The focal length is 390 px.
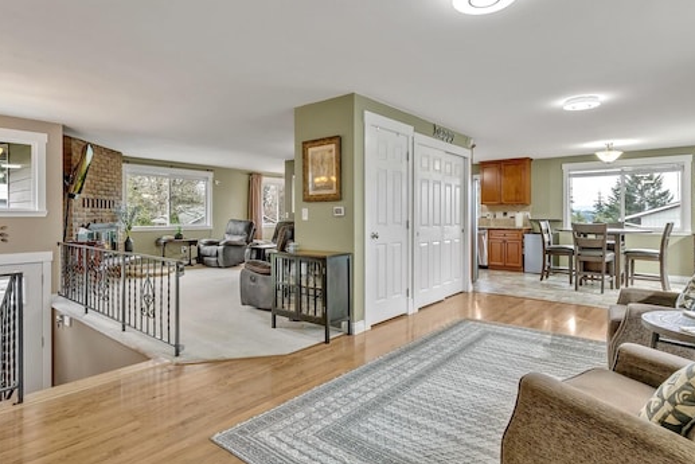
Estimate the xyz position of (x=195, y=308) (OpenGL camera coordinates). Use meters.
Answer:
(-1.85, -0.94, -4.79)

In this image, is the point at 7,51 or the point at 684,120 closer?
the point at 7,51

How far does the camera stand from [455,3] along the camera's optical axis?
85.3 inches

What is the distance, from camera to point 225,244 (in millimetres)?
8498

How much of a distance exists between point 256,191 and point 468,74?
26.0 feet

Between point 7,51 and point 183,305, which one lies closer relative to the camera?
point 7,51

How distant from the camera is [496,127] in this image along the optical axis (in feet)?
17.4

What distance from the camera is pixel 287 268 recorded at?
386cm

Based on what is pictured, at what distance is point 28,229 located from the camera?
197 inches

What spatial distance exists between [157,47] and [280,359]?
2539 mm

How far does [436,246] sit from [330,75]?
2693 mm

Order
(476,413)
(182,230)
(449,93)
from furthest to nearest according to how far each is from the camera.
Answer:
(182,230) > (449,93) > (476,413)

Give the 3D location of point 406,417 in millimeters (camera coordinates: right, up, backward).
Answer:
(341, -1064, -2214)

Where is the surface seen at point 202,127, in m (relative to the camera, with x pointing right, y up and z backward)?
(-2.02, 1.46, -5.47)

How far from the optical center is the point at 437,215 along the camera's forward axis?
16.8ft

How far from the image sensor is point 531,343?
3.44 meters

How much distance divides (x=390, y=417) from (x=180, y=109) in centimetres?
407

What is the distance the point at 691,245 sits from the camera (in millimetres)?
6636

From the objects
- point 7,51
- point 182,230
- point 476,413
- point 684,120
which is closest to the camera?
point 476,413

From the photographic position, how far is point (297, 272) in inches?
148

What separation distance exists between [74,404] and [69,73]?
2683 mm

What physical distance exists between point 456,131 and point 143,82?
3895mm

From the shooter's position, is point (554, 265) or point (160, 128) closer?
point (160, 128)
